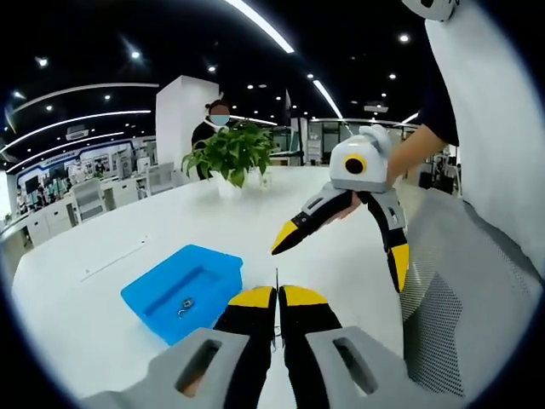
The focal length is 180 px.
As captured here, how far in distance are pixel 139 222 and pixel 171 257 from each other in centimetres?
42.6

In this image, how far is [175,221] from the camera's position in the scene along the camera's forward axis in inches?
21.25

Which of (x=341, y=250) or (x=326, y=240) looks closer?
(x=341, y=250)

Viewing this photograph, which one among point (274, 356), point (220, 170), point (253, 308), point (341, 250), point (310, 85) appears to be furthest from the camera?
point (310, 85)

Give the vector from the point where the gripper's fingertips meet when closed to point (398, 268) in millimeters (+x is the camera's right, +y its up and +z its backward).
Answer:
(116, -4, -23)

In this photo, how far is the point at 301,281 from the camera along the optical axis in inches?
11.01

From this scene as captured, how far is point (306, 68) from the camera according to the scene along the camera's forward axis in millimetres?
2960

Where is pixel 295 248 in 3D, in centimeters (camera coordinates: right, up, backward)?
(4.2, -9.3, -38.0)

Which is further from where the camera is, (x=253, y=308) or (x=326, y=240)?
(x=326, y=240)

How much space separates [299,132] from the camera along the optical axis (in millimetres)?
1924

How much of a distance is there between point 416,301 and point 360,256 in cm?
15.5

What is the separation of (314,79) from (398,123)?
3377 mm

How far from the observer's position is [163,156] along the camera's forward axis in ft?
9.69

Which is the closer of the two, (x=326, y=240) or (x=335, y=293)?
(x=335, y=293)

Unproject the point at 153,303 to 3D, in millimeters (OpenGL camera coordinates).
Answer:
(-193, -155, -203)

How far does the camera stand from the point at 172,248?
37.7cm

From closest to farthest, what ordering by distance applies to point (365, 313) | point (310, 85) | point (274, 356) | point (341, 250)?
point (274, 356) → point (365, 313) → point (341, 250) → point (310, 85)

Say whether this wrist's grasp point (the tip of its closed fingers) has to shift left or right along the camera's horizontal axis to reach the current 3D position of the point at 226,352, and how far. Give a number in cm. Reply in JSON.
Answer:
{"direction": "left", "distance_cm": 2.0}

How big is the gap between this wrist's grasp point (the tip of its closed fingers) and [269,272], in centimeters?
20.2

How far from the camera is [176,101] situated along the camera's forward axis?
98.75 inches

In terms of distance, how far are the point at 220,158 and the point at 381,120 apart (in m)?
6.14

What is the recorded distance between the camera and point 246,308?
7.9 centimetres

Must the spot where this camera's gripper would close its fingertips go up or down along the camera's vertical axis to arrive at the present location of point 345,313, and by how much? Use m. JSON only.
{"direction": "down", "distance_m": 0.091}

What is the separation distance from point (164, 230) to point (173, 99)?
131.01 inches

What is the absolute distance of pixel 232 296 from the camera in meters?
0.24

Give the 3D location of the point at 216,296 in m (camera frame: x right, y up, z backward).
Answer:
(-0.078, -0.120, -0.204)

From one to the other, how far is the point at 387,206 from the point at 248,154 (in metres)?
0.58
